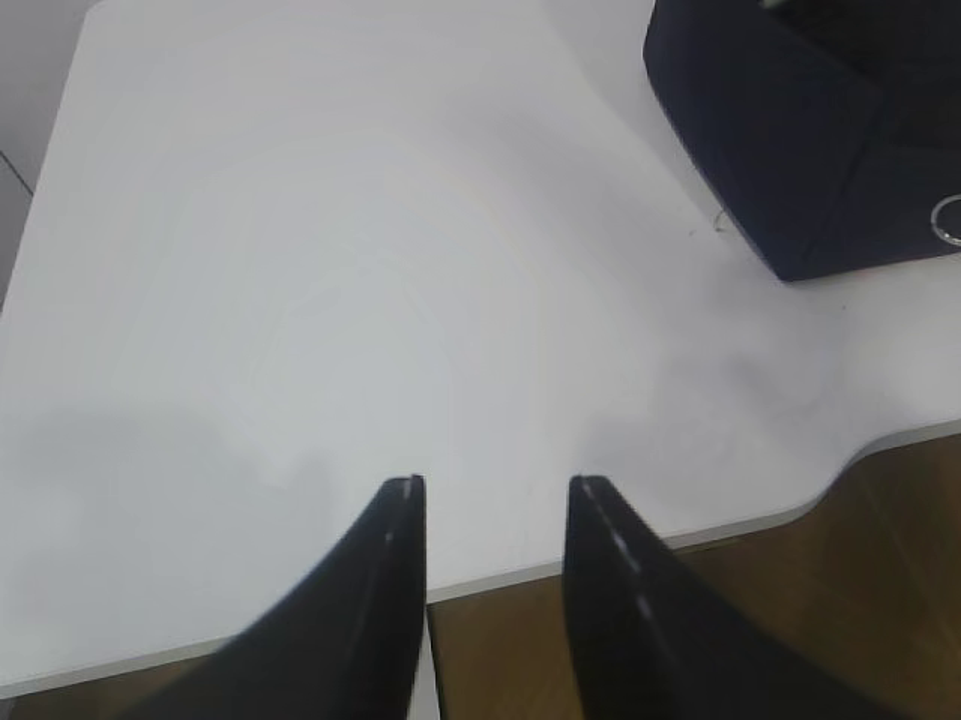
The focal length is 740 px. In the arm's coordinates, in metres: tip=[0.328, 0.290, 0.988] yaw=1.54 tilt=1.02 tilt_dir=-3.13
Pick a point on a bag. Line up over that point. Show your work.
Bag: at (796, 135)
Going straight down, the gripper lands: below the image
Offset right in the image ~ 0.138 m
Offset up in the image ~ 0.245 m
Image right, in the arm's axes = (cos(yaw), sin(yaw)) = (cos(1.54), sin(1.54)) = (0.031, 1.000)
Image up, in the arm's axes = (-sin(yaw), cos(yaw)) = (-1.000, 0.031)
Move = offset right * image right + offset up * image up = 0.138 * (0.031, 1.000) + 0.245 * (-1.000, 0.031) = (-0.241, 0.146) m
Target = tip + move = (0.328, 0.290) + (-0.241, 0.146) = (0.087, 0.436) m
Distance to move = sqrt((-0.241)**2 + 0.146**2) = 0.282 m
Lined up already (within 0.02 m)? 0.282 >= 0.02, so no
